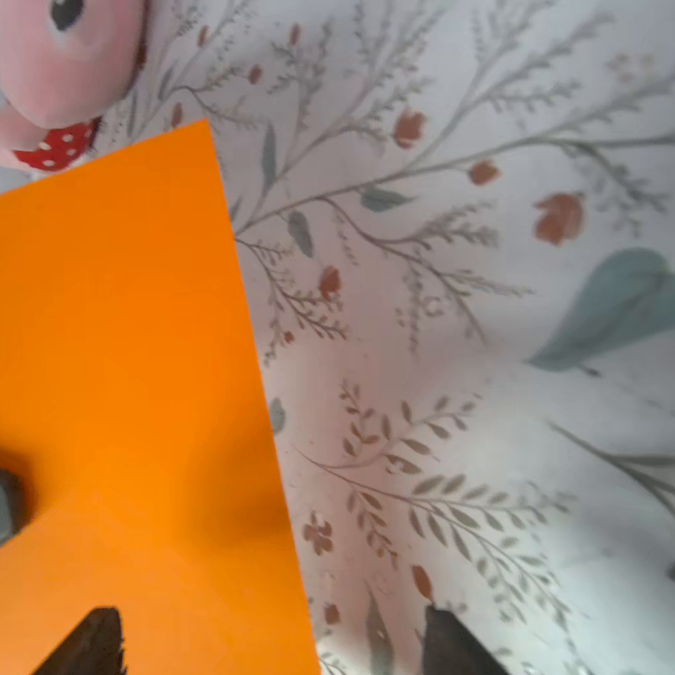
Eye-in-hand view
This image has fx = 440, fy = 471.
**Question:** Shift needed to aim at the pink plush toy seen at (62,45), excluding any forward motion? Answer in inches.
**Answer:** The move is 4.5 inches to the left and 5.3 inches up.

**Question:** Shift needed to aim at the orange paper sheet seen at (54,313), excluding any forward motion? Answer in inches.
**Answer:** The move is 2.3 inches to the left and 1.9 inches up.

**Question:** After going 4.5 inches forward, am I still short of the orange paper sheet?
**Answer:** No.

**Question:** Given the gripper's current pointing direction, how far ahead of the fingertips is the pink plush toy? Answer in inches.
**Answer:** 9.5 inches or so.

